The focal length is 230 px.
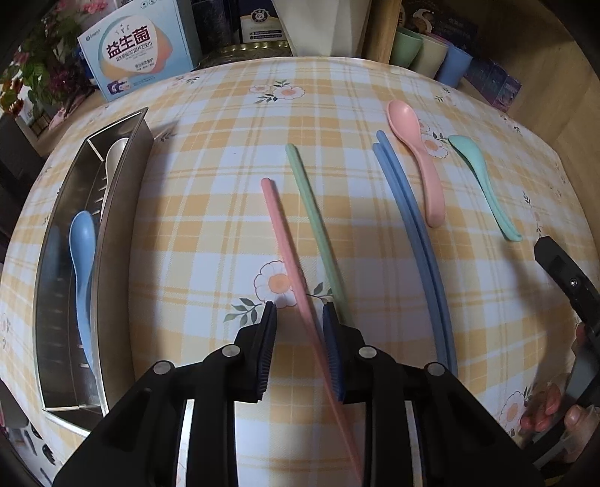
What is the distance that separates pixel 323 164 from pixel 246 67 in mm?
261

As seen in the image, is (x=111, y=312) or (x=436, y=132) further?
(x=436, y=132)

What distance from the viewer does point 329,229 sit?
155 mm

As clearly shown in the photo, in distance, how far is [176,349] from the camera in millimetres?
120

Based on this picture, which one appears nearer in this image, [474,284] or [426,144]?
[474,284]

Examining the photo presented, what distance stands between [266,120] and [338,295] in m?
0.183

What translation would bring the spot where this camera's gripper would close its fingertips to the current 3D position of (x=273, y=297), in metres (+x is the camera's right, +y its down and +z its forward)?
(-0.015, -0.006, 0.006)

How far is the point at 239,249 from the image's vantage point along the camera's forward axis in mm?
149

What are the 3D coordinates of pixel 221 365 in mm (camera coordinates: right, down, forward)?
(-26, 39, 68)

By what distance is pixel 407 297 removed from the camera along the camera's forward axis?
13.6 cm

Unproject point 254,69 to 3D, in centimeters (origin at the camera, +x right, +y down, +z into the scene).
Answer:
(-6.7, -27.6, 27.0)

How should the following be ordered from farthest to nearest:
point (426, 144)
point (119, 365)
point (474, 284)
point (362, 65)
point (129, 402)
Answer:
point (362, 65) → point (426, 144) → point (474, 284) → point (119, 365) → point (129, 402)

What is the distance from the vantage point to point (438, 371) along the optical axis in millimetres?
62

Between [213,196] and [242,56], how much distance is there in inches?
17.23

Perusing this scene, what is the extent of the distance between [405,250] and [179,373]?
15.0 centimetres

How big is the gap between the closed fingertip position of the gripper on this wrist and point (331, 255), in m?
0.041

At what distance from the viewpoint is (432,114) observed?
0.759ft

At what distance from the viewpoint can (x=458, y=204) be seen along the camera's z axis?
16.8cm

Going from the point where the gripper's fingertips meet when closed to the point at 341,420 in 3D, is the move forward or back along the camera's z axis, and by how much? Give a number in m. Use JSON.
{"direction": "back", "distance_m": 0.025}

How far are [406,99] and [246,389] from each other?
1.138 ft

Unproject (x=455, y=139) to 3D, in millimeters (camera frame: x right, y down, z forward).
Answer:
(179, -126, 197)

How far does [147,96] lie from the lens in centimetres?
26.2

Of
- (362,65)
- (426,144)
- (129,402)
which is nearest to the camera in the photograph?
(129,402)

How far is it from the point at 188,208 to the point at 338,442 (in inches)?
7.59

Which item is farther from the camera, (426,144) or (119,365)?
(426,144)

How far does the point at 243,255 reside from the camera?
0.147 metres

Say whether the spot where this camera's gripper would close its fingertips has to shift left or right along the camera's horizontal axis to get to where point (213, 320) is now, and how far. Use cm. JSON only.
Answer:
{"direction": "left", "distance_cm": 5.1}
